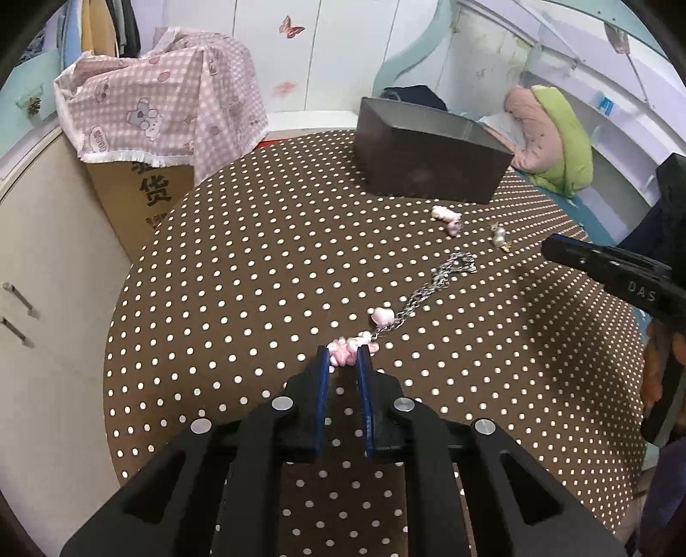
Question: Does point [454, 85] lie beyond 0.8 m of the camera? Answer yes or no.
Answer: Yes

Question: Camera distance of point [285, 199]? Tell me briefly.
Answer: About 0.208 m.

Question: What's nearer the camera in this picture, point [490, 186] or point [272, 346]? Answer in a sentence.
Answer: I'd say point [272, 346].

